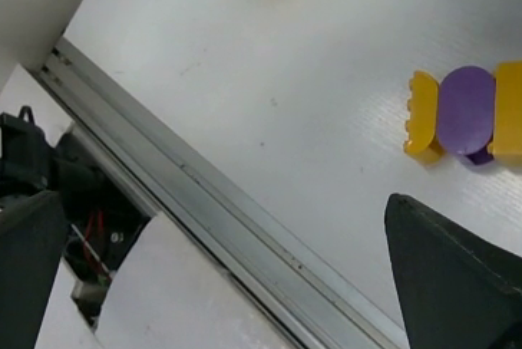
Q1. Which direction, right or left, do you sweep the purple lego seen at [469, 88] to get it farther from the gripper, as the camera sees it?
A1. right

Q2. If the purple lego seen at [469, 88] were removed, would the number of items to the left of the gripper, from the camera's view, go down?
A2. no

